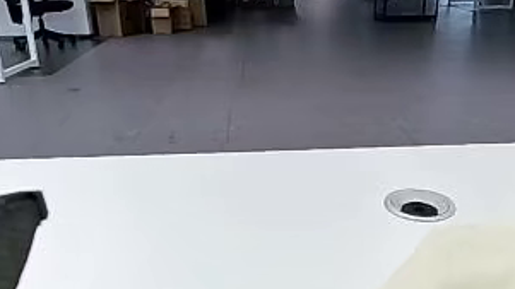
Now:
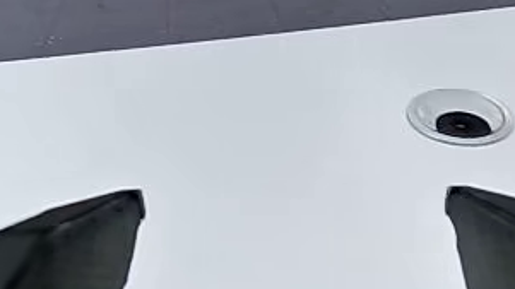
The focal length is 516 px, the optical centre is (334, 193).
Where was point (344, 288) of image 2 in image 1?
[317, 287]
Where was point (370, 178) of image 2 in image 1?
[348, 235]
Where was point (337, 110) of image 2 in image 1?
[336, 197]
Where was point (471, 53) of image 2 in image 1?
[440, 169]
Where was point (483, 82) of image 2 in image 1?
[443, 187]
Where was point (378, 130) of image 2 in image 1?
[361, 210]
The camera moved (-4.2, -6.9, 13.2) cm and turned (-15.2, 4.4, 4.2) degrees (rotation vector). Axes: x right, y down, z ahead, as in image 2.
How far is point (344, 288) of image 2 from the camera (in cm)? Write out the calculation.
Match in image 1: (317, 287)
Lens distortion: small
Corrected for the turn = (317, 287) rotated by (15.2, -4.4, -4.2) degrees = (279, 152)
Shift in y = 152 - 288 = -136 px
Pixels from centre = 152 - 193 = -41 px
Depth = (focal length * move down - pixels from centre * move ahead) / shift = (516 * (-6.9) - (-41) * 13.2) / (-136) = (-3560.4 - (-541.2)) / (-136) = -3019.2 / (-136) = 22.2 cm
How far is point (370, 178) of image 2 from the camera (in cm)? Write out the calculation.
Match in image 1: (348, 235)
Lens distortion: small
Corrected for the turn = (348, 235) rotated by (15.2, -4.4, -4.2) degrees = (306, 97)
Shift in y = 97 - 178 = -81 px
Pixels from centre = 97 - 193 = -96 px
Depth = (focal length * move down - pixels from centre * move ahead) / shift = (516 * (-6.9) - (-96) * 13.2) / (-81) = (-3560.4 - (-1267.2)) / (-81) = -2293.2 / (-81) = 28.3 cm
